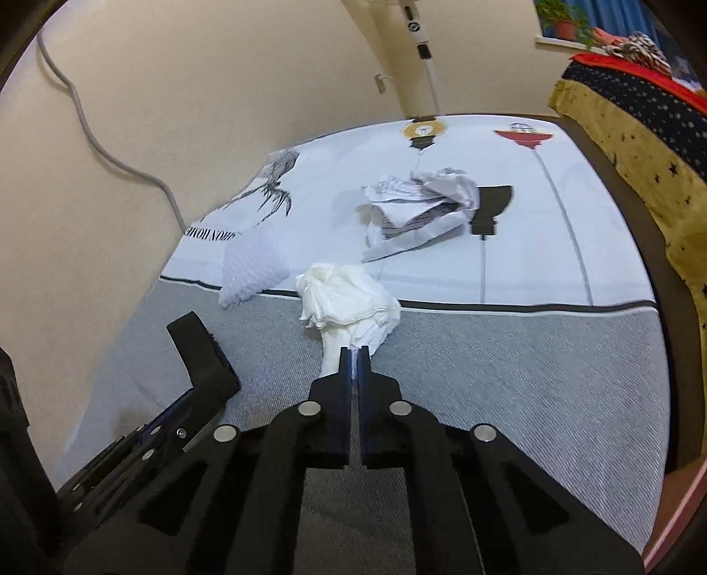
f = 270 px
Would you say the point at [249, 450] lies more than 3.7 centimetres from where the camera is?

yes

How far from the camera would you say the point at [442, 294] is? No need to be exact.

~15 centimetres

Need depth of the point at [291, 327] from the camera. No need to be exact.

~18 centimetres

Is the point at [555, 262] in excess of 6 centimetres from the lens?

yes

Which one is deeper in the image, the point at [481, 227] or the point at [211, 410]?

the point at [481, 227]

